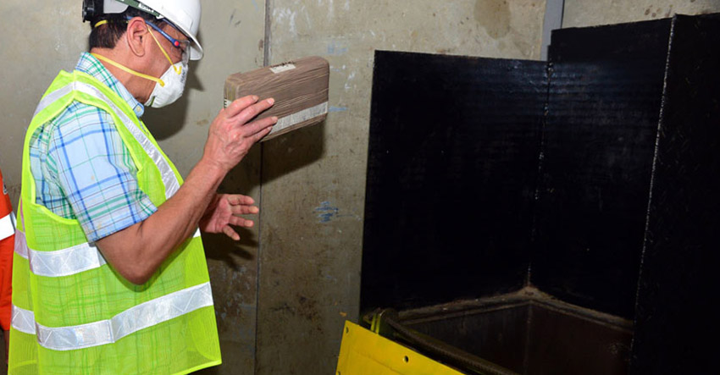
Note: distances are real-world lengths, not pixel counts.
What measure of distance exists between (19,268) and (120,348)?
31cm

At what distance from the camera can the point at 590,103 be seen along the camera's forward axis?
1.93 metres

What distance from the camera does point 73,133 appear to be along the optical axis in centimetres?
100

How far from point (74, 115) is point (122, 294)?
35 cm

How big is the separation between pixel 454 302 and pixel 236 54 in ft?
3.52

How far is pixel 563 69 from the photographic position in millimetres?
1989

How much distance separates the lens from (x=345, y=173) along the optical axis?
6.65 feet

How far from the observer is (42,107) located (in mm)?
1053

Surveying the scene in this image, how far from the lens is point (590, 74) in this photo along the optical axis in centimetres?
191

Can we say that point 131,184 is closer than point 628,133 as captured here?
Yes

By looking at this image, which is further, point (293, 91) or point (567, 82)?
point (567, 82)

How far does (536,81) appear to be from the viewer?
2.01 meters

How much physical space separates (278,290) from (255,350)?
0.21 meters

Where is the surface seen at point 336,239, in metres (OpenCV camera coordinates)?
(-0.08, 0.18, 2.05)

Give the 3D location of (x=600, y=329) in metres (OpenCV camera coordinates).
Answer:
(0.79, 0.47, 1.97)

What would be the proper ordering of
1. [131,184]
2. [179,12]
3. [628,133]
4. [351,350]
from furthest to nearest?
[628,133], [351,350], [179,12], [131,184]

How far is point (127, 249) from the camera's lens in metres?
1.01

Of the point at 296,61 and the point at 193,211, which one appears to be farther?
the point at 296,61

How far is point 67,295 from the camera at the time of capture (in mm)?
1095

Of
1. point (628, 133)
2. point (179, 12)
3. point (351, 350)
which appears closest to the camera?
point (179, 12)

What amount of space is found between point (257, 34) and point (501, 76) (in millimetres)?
785

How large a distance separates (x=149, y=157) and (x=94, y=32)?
0.96 ft

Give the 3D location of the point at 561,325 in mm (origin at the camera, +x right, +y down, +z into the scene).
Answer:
(702, 482, 2080)
